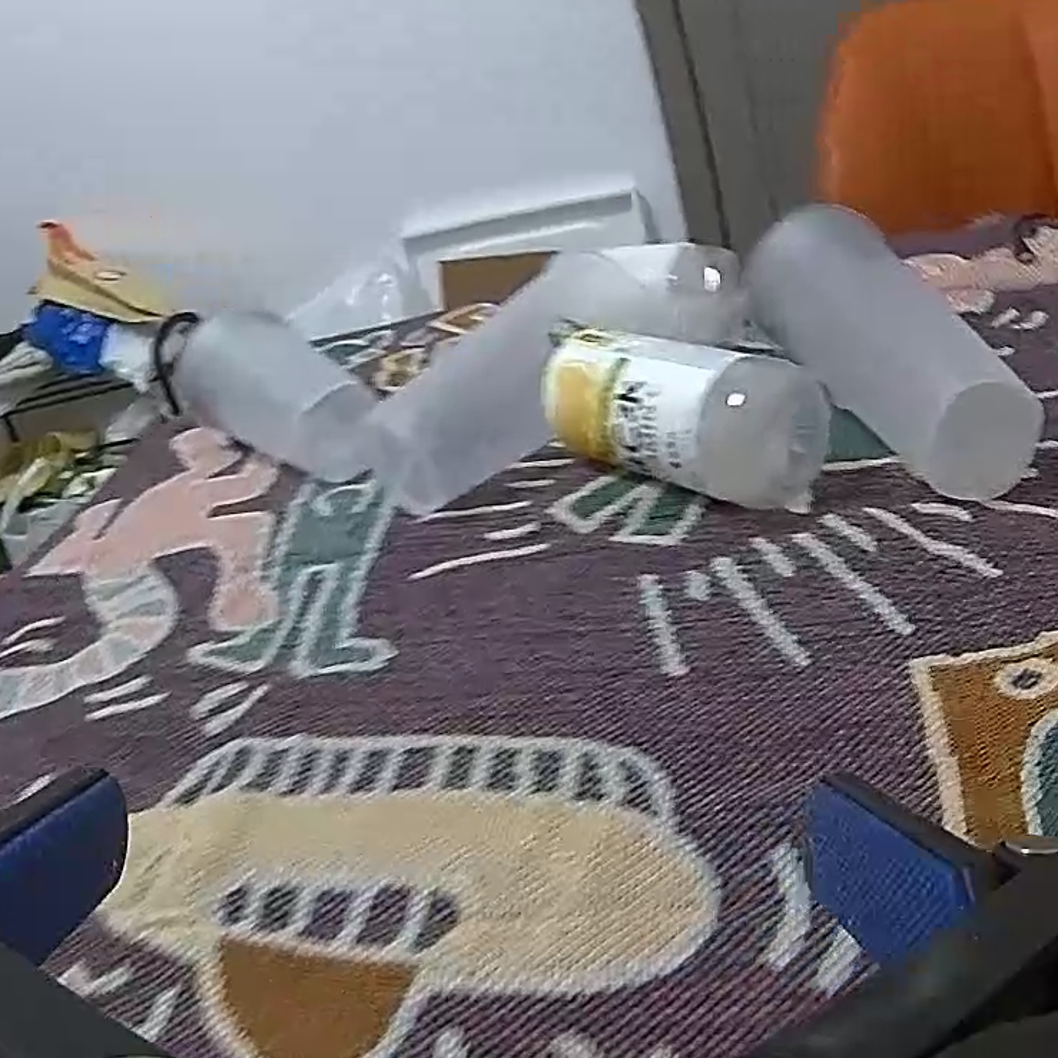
Width across the bottle at pixel <730, 425>, please. Give it in m.
About 0.059 m
Please tell me the depth of the woven cloth at pixel <468, 780> as seen from the camera. Give it in m.
About 0.344 m
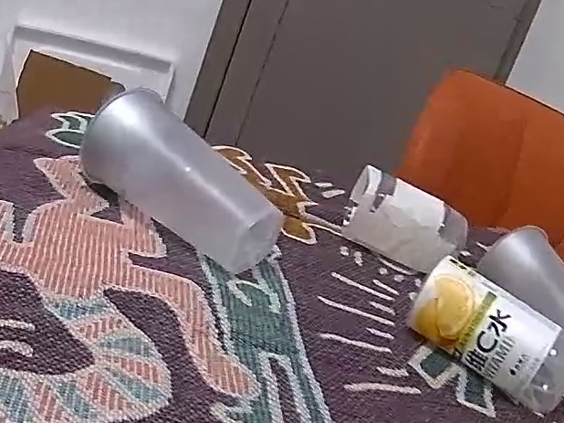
Width across the frosted cup at pixel <140, 148>, please. Give it in m.
About 0.069 m
Please tell me the depth of the bottle at pixel <464, 313> as seen from the camera. Give it in m.
About 0.449 m
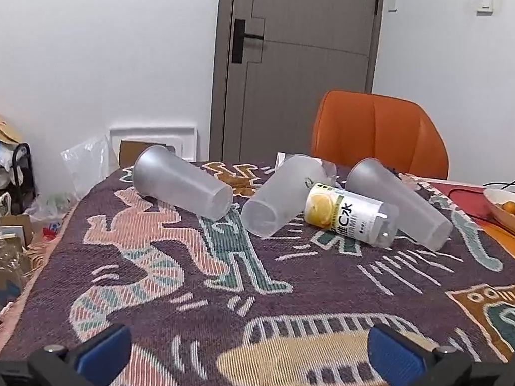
Width across the lemon label at pixel <342, 212>, please. Give it in m.
About 0.060 m
Please tell me the depth of the frosted cup at pixel <160, 175> as seen from the camera. Give it in m.
About 0.543 m
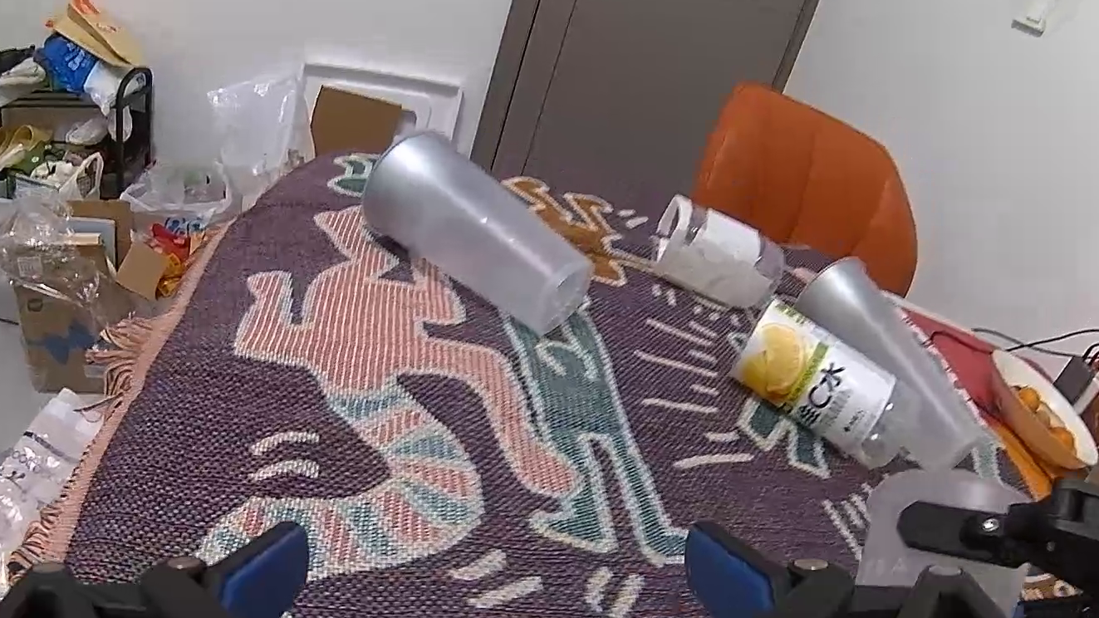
Please tell me the depth of the woven cloth at pixel <494, 488> as seen from the camera. Give it in m.
About 0.287 m
